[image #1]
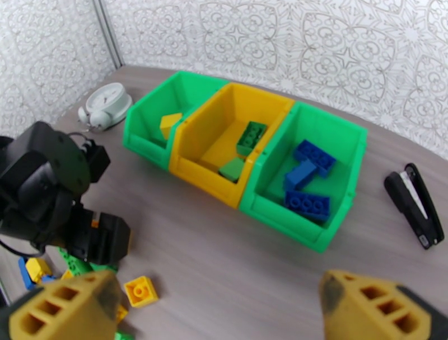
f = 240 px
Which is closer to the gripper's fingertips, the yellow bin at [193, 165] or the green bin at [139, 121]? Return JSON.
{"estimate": "yellow bin"}

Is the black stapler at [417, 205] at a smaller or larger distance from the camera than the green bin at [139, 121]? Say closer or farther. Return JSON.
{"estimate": "closer"}

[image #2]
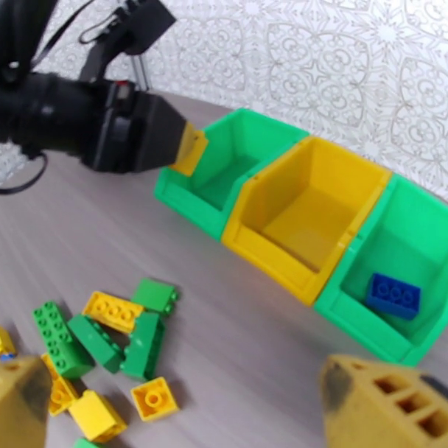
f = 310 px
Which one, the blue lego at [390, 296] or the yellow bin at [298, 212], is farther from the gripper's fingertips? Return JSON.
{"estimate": "yellow bin"}

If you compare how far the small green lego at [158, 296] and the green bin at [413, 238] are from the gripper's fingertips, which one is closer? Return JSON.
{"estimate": "small green lego"}

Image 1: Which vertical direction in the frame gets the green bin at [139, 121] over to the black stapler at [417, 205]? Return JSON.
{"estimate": "down"}

